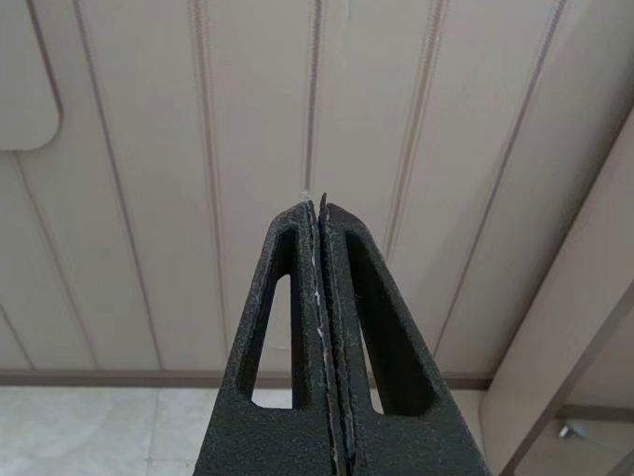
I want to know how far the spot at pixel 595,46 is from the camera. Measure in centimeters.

64.0 cm

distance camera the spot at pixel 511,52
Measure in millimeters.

641 mm

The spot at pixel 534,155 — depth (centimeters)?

73.9 cm

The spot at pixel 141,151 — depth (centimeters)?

70.5 cm

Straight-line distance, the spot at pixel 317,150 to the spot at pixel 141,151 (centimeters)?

20.8 cm

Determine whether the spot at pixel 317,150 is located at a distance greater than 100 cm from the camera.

no

